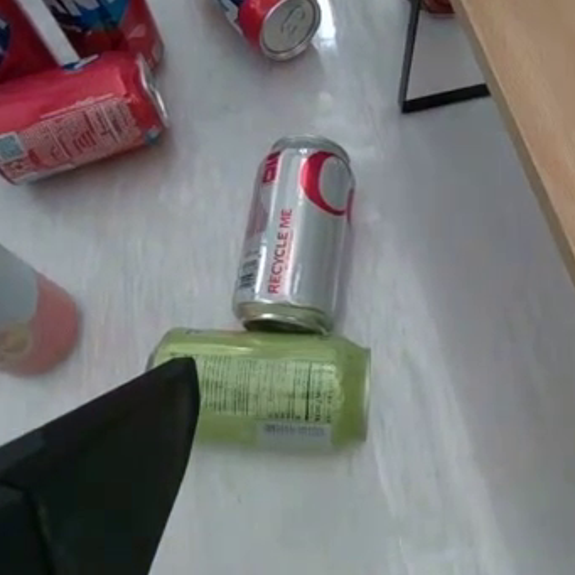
Q1. If the photo is flipped horizontally, on which side of the green can at (282, 381) would the red can at (71, 115) appear: left or right?
A1. Right

Q2. Which edge of the red can at (71, 115), right or left as the camera sees it, should a person grab to hold it at the end farthest from the gripper?
A2. Left

